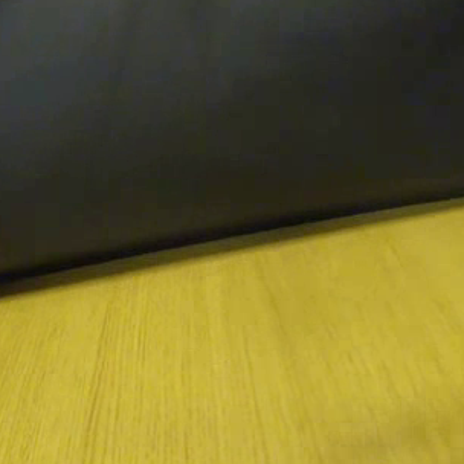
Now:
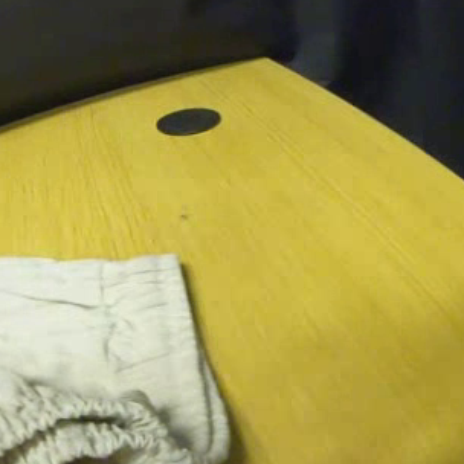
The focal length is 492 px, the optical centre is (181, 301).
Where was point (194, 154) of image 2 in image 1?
out of view
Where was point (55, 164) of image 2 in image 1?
[383, 313]
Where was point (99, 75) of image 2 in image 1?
[401, 186]
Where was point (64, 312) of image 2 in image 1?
out of view
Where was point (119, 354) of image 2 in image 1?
out of view
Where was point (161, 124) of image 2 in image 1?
out of view
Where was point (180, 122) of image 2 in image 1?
out of view
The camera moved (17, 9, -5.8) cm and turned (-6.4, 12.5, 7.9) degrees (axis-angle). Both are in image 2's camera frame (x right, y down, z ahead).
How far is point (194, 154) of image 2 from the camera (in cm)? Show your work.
Match in image 1: out of view, so can't triangulate
Depth ≈ 35.7 cm
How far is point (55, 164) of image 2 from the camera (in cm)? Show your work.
Match in image 1: (383, 313)
Lens distortion: too large to triangulate
Depth ≈ 39.2 cm
